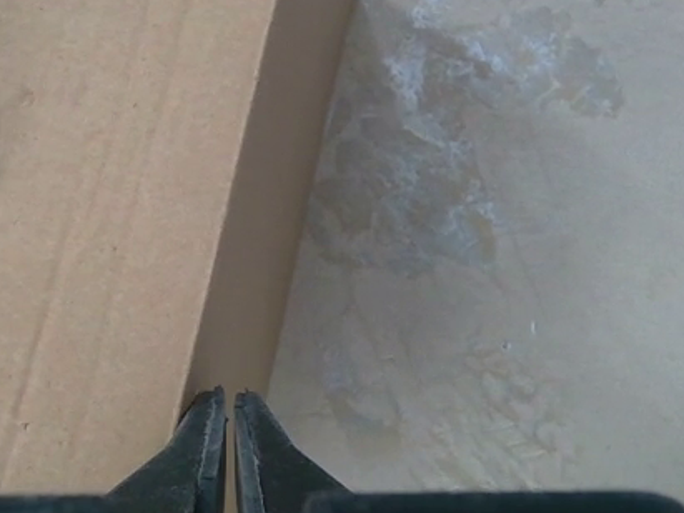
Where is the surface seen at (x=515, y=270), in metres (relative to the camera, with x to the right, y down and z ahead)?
(0.070, 0.006, 0.311)

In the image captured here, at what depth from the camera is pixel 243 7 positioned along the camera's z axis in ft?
0.443

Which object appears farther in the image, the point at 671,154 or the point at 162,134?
the point at 671,154

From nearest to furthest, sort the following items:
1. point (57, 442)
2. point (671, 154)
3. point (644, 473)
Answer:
1. point (57, 442)
2. point (644, 473)
3. point (671, 154)

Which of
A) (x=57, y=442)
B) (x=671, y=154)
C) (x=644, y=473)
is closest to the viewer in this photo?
(x=57, y=442)

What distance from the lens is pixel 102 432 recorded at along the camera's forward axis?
0.394 ft

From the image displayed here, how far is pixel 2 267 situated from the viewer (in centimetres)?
12.3

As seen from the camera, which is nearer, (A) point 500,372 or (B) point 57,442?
(B) point 57,442

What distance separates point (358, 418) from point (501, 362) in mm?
62

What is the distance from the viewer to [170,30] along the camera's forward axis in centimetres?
13.3

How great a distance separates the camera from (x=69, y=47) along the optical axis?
132 mm

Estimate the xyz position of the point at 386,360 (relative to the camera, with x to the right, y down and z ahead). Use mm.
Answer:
(17, 43, 306)

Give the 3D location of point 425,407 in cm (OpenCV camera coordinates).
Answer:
(3.3, 6.1, 30.2)

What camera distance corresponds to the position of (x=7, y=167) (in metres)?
0.127

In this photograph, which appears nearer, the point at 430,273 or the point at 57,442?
the point at 57,442

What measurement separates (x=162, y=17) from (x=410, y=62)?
0.682ft

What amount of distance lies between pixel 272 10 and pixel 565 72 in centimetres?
22.0

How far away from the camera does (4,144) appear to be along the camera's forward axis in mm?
128

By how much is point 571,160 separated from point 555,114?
0.070ft

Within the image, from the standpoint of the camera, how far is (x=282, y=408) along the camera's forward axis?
303 millimetres

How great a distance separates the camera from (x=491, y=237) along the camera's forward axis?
313mm

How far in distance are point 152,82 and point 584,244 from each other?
8.90 inches

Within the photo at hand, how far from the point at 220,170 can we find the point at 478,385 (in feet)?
0.660
